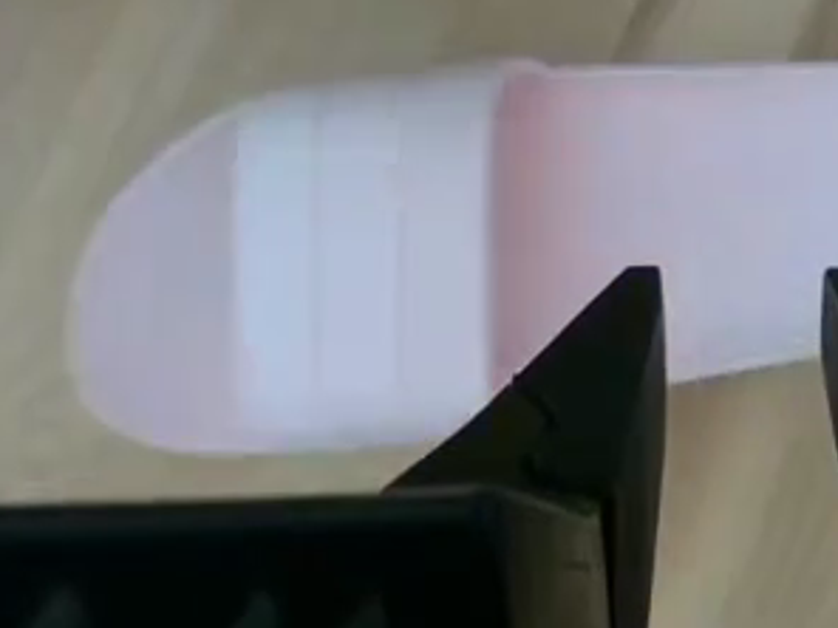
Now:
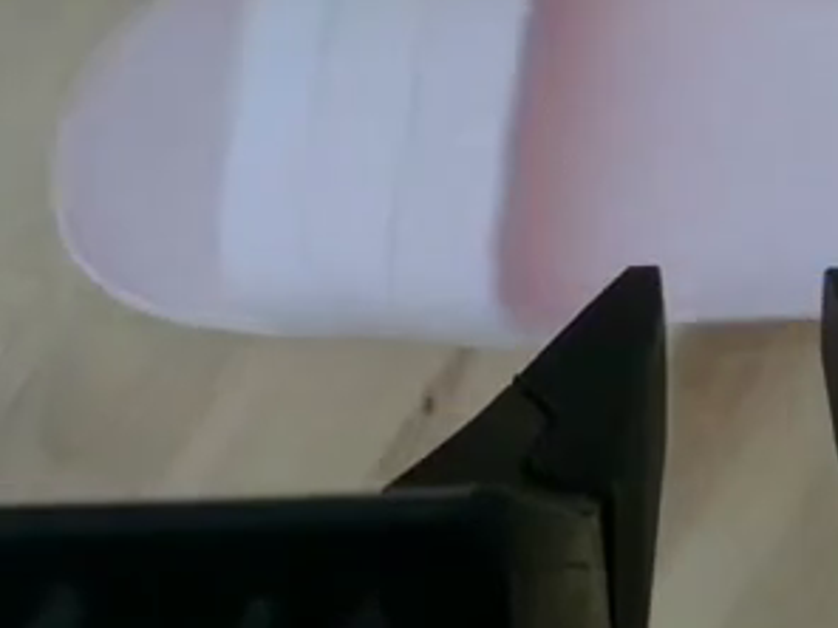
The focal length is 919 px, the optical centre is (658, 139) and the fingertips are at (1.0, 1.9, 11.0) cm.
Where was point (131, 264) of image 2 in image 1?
[148, 411]
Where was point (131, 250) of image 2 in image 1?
[148, 398]
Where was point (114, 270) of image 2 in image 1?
[130, 418]
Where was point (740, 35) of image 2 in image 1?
[655, 149]
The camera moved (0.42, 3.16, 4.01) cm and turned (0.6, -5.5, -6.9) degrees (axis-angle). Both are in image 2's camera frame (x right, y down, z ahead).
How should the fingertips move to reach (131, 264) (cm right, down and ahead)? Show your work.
Match in image 1: (148, 411)
Lens distortion: small
Corrected for the turn = (148, 411) rotated by (-0.6, 5.5, 6.9) degrees = (229, 353)
Shift in x = 229 - 131 = 98 px
Pixels from centre = 229 - 658 = -429 px
Depth = (focal length * move right - pixels from centre * move ahead) / shift = (919 * 0.42 - (-429) * 4.01) / 98 = (385.98 - (-1720.29)) / 98 = 2106.27 / 98 = 21.5 cm
Right of the camera ~ -12.5 cm
Down from the camera ~ 2.9 cm
From the fingertips = (right, down, depth) - fingertips = (-12.5, 2.9, 21.5) - (1.0, 1.9, 11.0) = (-13.5, 1.0, 10.5) cm
Would closing now pinch that exact spot? no
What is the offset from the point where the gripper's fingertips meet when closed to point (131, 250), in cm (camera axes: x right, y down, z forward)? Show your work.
Match in image 1: (148, 398)
Lens distortion: small
Corrected for the turn = (148, 398) rotated by (-0.6, 5.5, 6.9) degrees = (230, 341)
Shift in x = 230 - 131 = 99 px
Pixels from centre = 230 - 658 = -428 px
Depth = (focal length * move right - pixels from centre * move ahead) / shift = (919 * 0.42 - (-428) * 4.01) / 99 = (385.98 - (-1716.28)) / 99 = 2102.26 / 99 = 21.2 cm
Right of the camera = (x - centre x) * depth / focal length = (131 - 658) * 21.2 / 919 = -12.2 cm
Down from the camera = (y - centre y) * depth / focal length = (250 - 139) * 21.2 / 919 = 2.6 cm
From the fingertips = (right, down, depth) - fingertips = (-12.2, 2.6, 21.2) - (1.0, 1.9, 11.0) = (-13.2, 0.7, 10.2) cm
Would closing now pinch that exact spot? no
